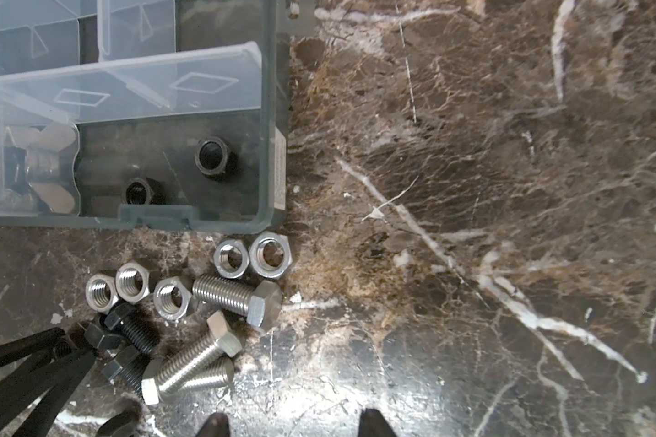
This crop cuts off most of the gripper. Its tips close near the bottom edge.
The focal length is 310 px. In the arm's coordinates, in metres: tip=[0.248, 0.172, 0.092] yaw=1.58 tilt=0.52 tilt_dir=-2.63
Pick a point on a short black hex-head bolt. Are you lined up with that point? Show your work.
Short black hex-head bolt: at (114, 436)
Spot straight below the gripper: (331, 344)
Offset right in the picture: about -0.132 m
Offset up in the picture: about -0.057 m
Picture right, in the arm's axes = (cos(yaw), sin(yaw)) = (cos(1.58), sin(1.58)) = (-0.009, 1.000)
Picture up, in the arm's axes = (-sin(yaw), cos(yaw)) = (-1.000, -0.009)
Move = offset right * picture right + offset up * picture up = -0.132 * (-0.009, 1.000) + (-0.057) * (-1.000, -0.009) = (0.058, -0.131) m
New position = tip + move = (0.248, 0.172) + (0.058, -0.131) = (0.306, 0.041) m
Distance to move = sqrt(0.058^2 + (-0.131)^2) = 0.143 m
Lined up (within 0.02 m)? 0.143 >= 0.02, so no
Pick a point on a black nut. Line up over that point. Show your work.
Black nut: at (101, 337)
Spot straight below the gripper: (331, 344)
Offset right in the picture: about -0.137 m
Offset up in the picture: about 0.000 m
Picture right, in the arm's axes = (cos(yaw), sin(yaw)) = (cos(1.58), sin(1.58)) = (-0.009, 1.000)
Picture up, in the arm's axes = (-sin(yaw), cos(yaw)) = (-1.000, -0.009)
Move = offset right * picture right + offset up * picture up = -0.137 * (-0.009, 1.000) + 0.000 * (-1.000, -0.009) = (0.001, -0.137) m
New position = tip + move = (0.248, 0.172) + (0.001, -0.137) = (0.249, 0.035) m
Distance to move = sqrt(0.001^2 + (-0.137)^2) = 0.137 m
Lined up to begin with (within 0.02 m)? 0.137 >= 0.02, so no
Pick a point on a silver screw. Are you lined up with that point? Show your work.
Silver screw: at (163, 375)
Spot straight below the gripper: (331, 344)
Offset right in the picture: about -0.086 m
Offset up in the picture: about -0.013 m
Picture right, in the arm's axes = (cos(yaw), sin(yaw)) = (cos(1.58), sin(1.58)) = (-0.009, 1.000)
Picture up, in the arm's axes = (-sin(yaw), cos(yaw)) = (-1.000, -0.009)
Move = offset right * picture right + offset up * picture up = -0.086 * (-0.009, 1.000) + (-0.013) * (-1.000, -0.009) = (0.014, -0.086) m
New position = tip + move = (0.248, 0.172) + (0.014, -0.086) = (0.262, 0.086) m
Distance to move = sqrt(0.014^2 + (-0.086)^2) = 0.087 m
Lined up (within 0.02 m)? 0.087 >= 0.02, so no
